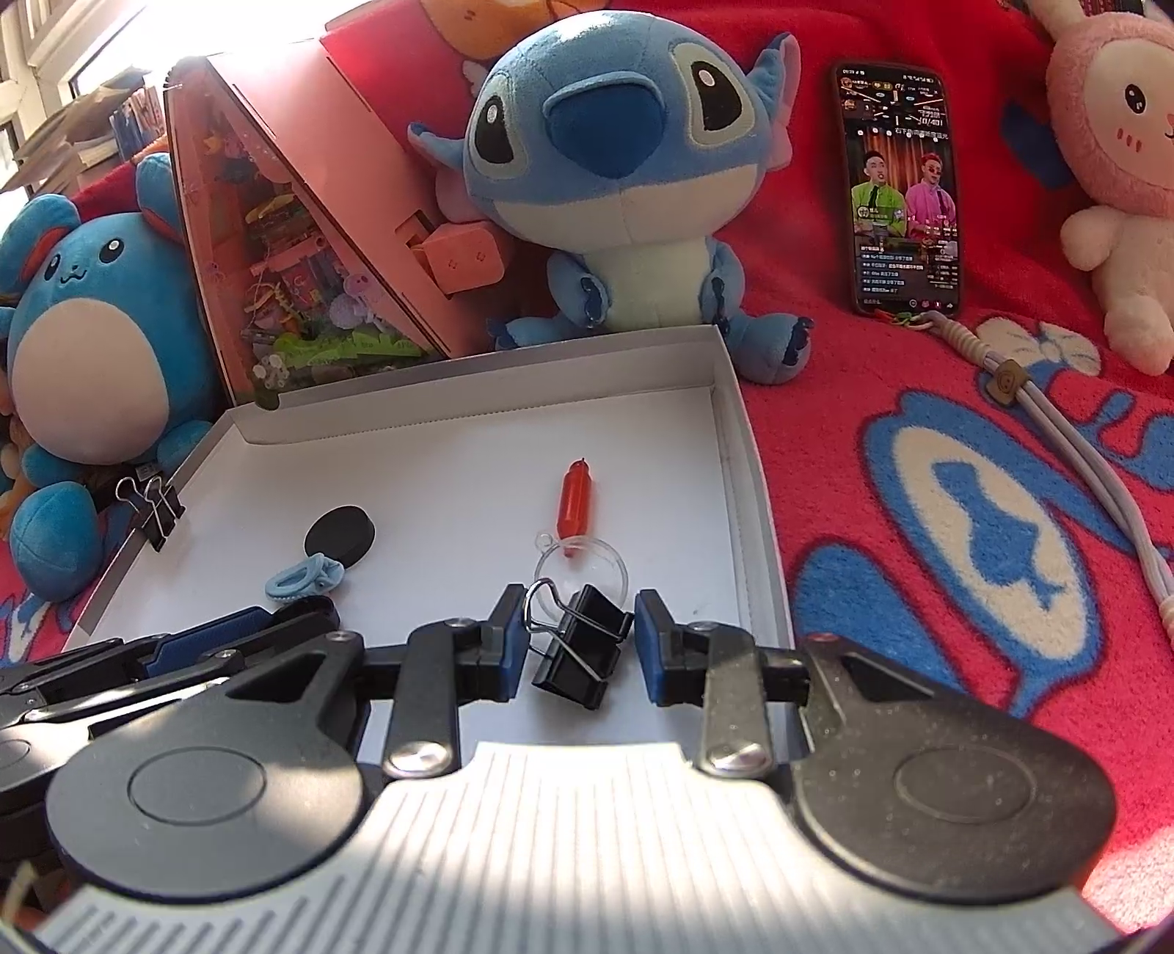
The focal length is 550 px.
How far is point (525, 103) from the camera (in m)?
0.18
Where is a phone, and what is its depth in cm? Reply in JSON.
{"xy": [907, 188], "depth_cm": 25.0}
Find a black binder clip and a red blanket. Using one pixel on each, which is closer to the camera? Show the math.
Black binder clip: pixel (584, 643), depth ≈ 15.2 cm
Red blanket: pixel (918, 456), depth ≈ 19.4 cm
Depths: 15.2 < 19.4
Answer: black binder clip
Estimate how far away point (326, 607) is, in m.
0.19
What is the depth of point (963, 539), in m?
0.16
